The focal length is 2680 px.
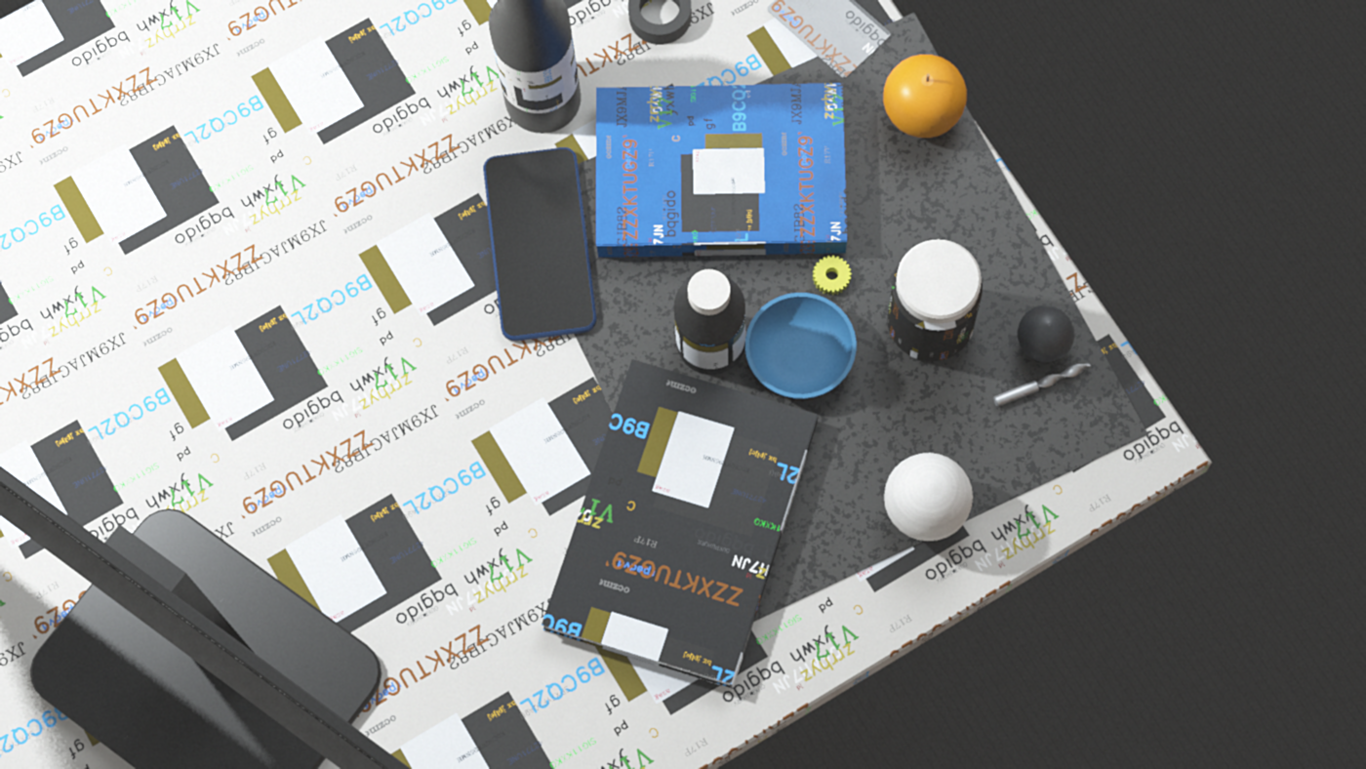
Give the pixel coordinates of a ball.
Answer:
(928,497)

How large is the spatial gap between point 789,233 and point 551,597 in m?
0.331

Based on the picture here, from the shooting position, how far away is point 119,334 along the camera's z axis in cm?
204.7

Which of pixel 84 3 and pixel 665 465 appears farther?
pixel 84 3

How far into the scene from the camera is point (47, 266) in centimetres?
206.5

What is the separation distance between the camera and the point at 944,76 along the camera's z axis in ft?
6.668

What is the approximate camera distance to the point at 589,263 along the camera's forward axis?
2.054 metres

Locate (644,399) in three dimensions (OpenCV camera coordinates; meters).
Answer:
(-0.029, 0.011, 2.002)

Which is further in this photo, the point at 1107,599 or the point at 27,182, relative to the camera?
the point at 1107,599

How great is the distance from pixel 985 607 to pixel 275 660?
1.051 metres

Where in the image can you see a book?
(680, 523)

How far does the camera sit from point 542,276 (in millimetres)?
2043

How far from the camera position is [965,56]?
299.9 cm

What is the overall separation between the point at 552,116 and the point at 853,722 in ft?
3.107

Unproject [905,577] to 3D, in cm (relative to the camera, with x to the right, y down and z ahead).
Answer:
(16.4, 14.2, 197.6)

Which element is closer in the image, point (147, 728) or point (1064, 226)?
point (147, 728)

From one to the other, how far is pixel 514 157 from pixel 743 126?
0.585 feet

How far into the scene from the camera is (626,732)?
194.6 centimetres

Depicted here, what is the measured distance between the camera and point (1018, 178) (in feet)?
9.690
